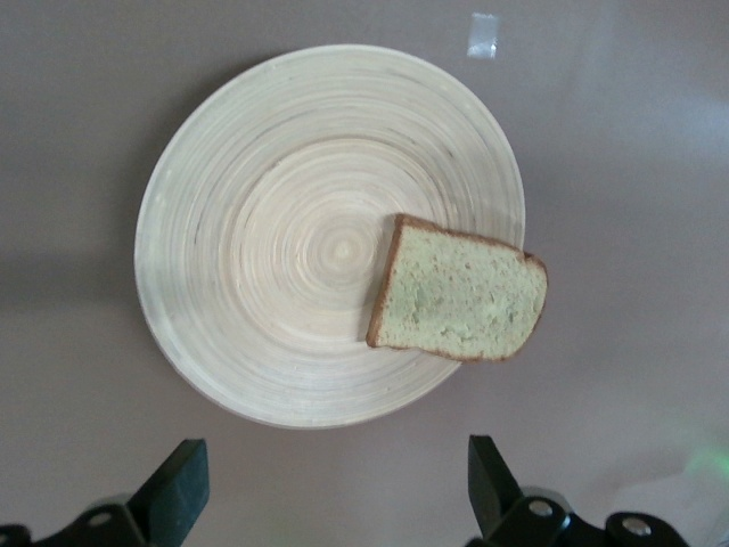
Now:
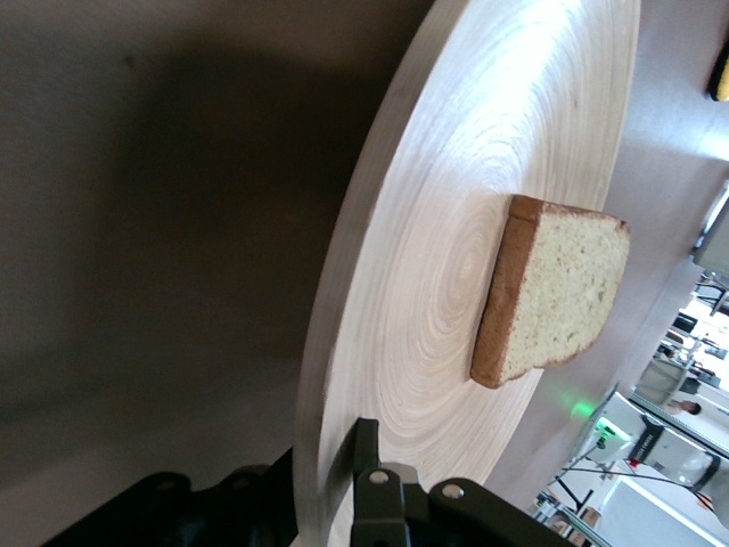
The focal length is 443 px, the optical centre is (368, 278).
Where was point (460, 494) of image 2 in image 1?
on the gripper
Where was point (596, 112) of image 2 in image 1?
[477, 145]
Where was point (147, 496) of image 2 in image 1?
on the gripper
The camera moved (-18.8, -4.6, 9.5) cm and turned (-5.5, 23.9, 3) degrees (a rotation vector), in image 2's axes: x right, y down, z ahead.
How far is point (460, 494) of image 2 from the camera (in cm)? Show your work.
Match in image 1: it moves with the camera, so can't triangulate
Depth by eye ~ 10.8 cm
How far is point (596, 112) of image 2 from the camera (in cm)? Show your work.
Match in image 1: (477, 145)
Lens distortion: small
Without the rotation = (477, 145) rotated by (5.5, -23.9, -3) degrees = (281, 98)
Disparity in x = 281 - 596 = -315 px
Pixels from centre = 281 - 368 = -87 px
Depth = (focal length * move right - pixels from centre * move ahead) / disparity = (443 * (-18.8) - (-87) * 9.5) / (-315) = (-8328.4 - (-826.5)) / (-315) = -7501.9 / (-315) = 23.8 cm
